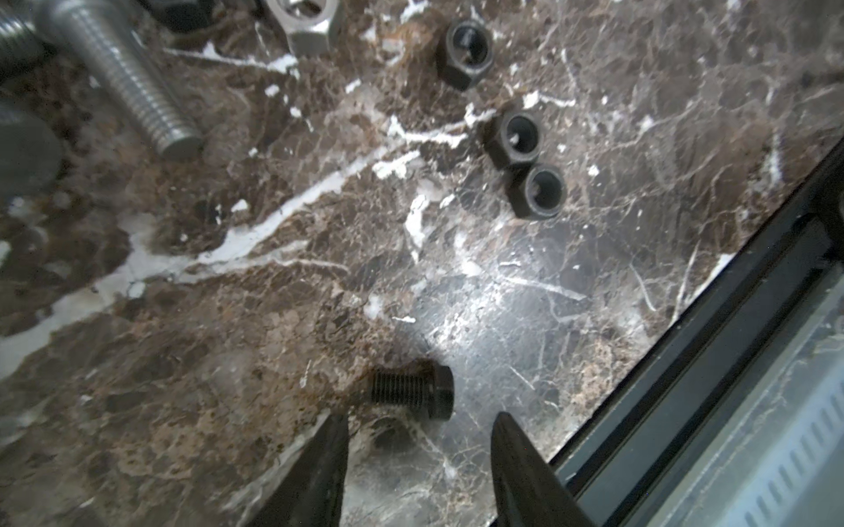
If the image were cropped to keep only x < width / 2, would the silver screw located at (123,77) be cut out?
no
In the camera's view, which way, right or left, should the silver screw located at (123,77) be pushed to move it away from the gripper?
left
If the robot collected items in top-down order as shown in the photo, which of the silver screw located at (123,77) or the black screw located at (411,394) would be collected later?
the black screw
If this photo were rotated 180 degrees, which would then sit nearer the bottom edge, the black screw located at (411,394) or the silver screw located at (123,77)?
the silver screw
